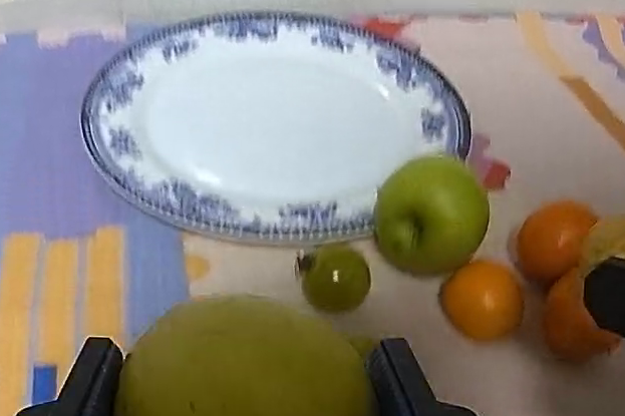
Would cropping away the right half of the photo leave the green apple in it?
No
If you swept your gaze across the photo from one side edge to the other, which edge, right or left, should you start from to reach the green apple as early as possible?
Right
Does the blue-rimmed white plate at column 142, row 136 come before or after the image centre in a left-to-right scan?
Before
